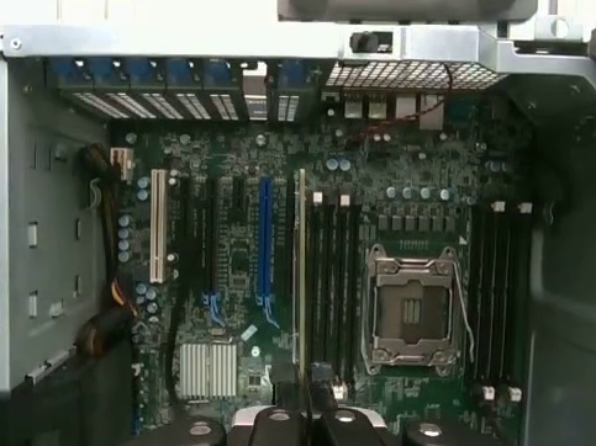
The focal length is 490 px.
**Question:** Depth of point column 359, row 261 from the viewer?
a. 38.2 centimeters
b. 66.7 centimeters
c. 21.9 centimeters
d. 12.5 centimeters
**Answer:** a

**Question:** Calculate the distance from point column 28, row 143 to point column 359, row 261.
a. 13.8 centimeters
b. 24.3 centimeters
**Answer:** b

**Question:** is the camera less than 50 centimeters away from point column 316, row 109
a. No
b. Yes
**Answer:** b

